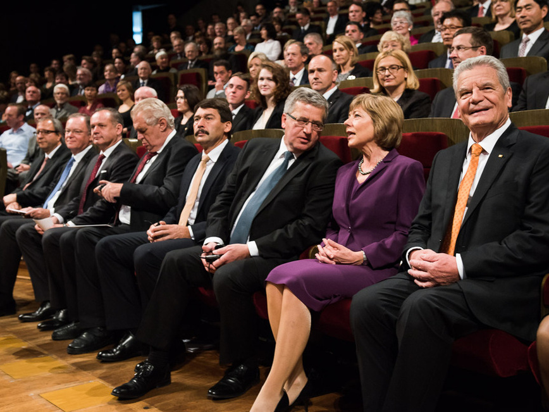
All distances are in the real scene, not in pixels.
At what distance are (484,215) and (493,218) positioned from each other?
2 cm

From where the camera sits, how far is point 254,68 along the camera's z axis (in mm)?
3062

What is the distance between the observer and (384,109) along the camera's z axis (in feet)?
4.70

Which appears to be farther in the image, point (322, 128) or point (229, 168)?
point (229, 168)

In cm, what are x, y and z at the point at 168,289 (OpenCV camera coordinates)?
(-27, 21, 156)

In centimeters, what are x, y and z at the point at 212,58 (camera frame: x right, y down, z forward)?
(-50, -118, 487)

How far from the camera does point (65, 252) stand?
197cm

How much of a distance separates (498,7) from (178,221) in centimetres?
211

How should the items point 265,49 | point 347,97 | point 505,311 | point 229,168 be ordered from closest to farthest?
point 505,311 → point 229,168 → point 347,97 → point 265,49

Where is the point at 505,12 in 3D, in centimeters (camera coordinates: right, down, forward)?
(115, -97, 305)

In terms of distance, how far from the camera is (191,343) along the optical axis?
1874 millimetres

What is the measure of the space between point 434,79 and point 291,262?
4.39ft

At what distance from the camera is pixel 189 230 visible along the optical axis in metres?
1.80

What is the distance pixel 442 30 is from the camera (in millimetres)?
2818

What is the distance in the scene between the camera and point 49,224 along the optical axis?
214cm

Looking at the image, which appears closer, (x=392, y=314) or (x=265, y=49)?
(x=392, y=314)

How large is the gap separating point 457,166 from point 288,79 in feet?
4.45

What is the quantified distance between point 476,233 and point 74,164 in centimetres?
172

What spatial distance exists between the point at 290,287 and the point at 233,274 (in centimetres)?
22

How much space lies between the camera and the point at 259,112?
8.62ft

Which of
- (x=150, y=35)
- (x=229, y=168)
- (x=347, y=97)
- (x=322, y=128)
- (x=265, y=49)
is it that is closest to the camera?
(x=322, y=128)

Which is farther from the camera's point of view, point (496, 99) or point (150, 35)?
point (150, 35)

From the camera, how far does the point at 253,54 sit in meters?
3.19
